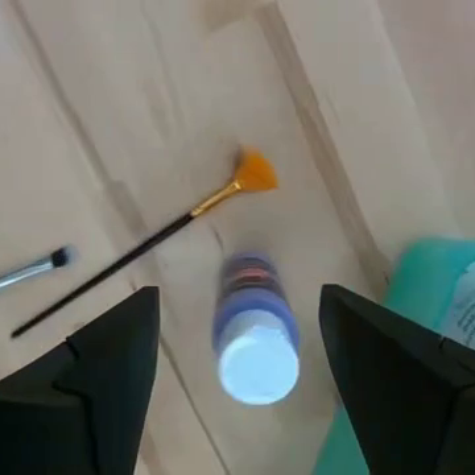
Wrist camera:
### How far is the fan brush at (172, 227) laterally from where the fingertips are? [centimetres] Digits only. Use signs: + is right.
-3.2

### what's the forward distance to the fan brush at (172, 227) from the fingertips along the gripper's pointing direction
[centimetres] Digits only.
12.3

### the depth at the purple bottle at (253, 329)? [centimetres] Digits only.
14.2

### Gripper-to-purple bottle at (253, 329) alignment offset, please. [centimetres] Digits only. Count right and down as positive.
+0.4, +2.4

